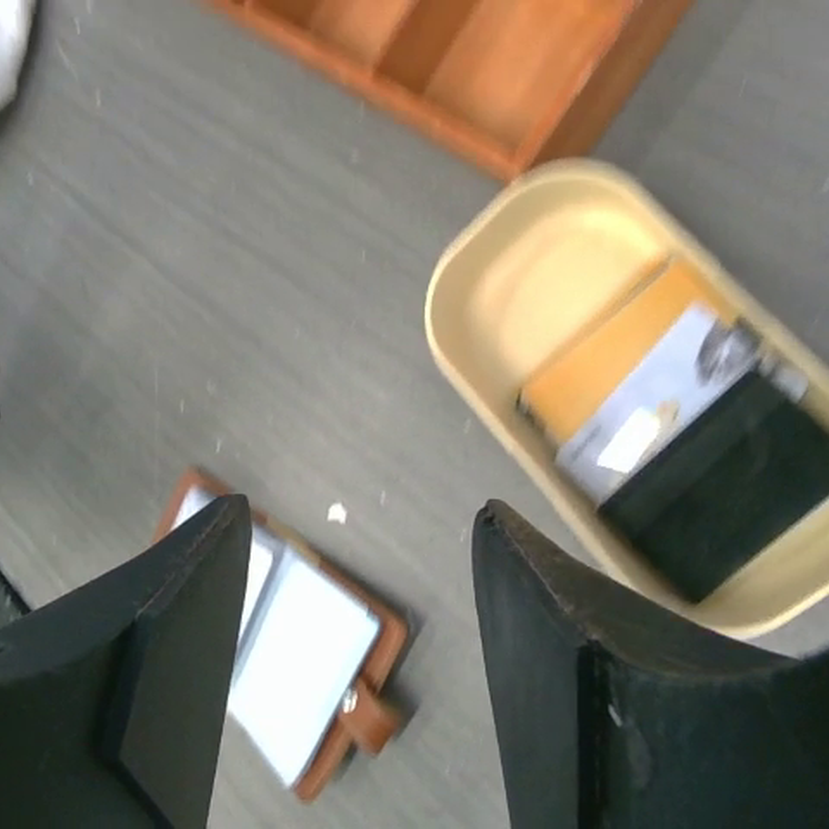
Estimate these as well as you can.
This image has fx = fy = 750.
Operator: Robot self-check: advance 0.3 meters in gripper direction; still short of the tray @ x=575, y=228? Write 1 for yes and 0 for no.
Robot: 0
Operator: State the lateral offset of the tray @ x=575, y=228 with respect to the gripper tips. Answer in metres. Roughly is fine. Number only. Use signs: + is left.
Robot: -0.09
